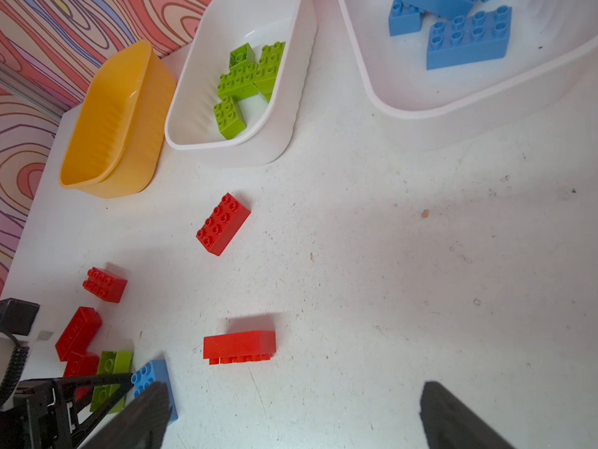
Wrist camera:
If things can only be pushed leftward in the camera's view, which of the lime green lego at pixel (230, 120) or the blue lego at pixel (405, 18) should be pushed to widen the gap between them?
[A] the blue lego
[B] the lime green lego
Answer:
[B]
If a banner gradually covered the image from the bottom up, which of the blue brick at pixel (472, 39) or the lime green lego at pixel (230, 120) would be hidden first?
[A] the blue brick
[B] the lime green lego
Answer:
[B]
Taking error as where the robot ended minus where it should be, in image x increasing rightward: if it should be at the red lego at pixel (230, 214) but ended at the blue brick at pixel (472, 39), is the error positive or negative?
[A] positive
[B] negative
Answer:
[A]
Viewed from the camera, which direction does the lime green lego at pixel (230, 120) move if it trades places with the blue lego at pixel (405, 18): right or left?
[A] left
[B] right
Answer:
[B]
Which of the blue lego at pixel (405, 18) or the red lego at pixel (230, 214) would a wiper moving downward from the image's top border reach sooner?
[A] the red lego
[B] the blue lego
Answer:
[B]
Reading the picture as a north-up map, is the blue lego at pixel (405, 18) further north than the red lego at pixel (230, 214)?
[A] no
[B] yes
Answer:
[B]
